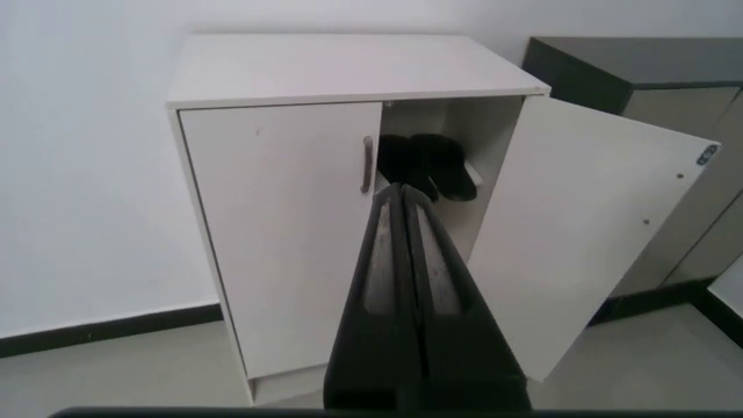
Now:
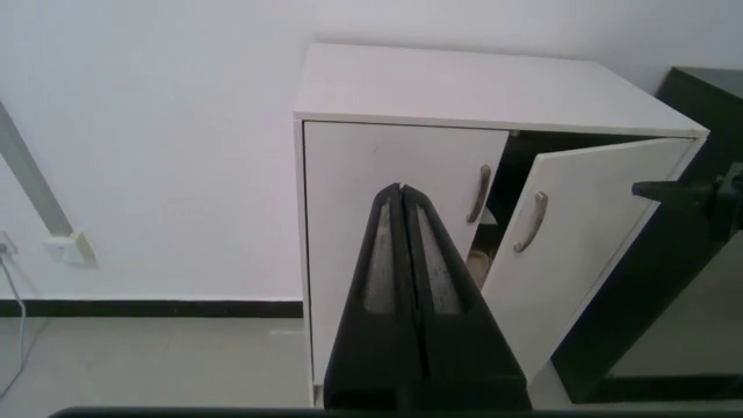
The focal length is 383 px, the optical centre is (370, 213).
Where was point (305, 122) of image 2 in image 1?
[181, 111]
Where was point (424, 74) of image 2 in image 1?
[303, 58]
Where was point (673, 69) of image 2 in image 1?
[532, 38]
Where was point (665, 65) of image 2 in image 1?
[525, 36]
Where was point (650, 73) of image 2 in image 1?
[515, 44]
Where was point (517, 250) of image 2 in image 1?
hidden
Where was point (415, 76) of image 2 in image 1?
[294, 59]
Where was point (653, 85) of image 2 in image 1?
[519, 53]
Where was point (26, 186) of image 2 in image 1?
out of view
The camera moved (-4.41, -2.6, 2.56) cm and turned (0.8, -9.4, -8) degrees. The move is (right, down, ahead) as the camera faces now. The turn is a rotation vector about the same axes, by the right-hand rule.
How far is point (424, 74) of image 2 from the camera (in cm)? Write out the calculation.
In image 1: (303, 58)
Lens distortion: small
Corrected for the turn = (303, 58) rotated by (-0.8, 9.4, 8) degrees = (388, 62)
Parallax in x = 388 - 424 = -36 px
Pixels from centre = 388 - 370 = 18 px
Depth = (focal length * move right - pixels from centre * move ahead) / parallax = (383 * (-4.41) - 18 * 2.56) / (-36) = (-1689.03 - 46.08) / (-36) = -1735.11 / (-36) = 48.2 cm
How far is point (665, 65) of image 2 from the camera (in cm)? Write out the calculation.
In image 1: (525, 36)
Lens distortion: small
Corrected for the turn = (525, 36) rotated by (-0.8, 9.4, 8) degrees = (628, 56)
Parallax in x = 628 - 665 = -37 px
Pixels from centre = 628 - 370 = 258 px
Depth = (focal length * move right - pixels from centre * move ahead) / parallax = (383 * (-4.41) - 258 * 2.56) / (-37) = (-1689.03 - 660.48) / (-37) = -2349.51 / (-37) = 63.5 cm
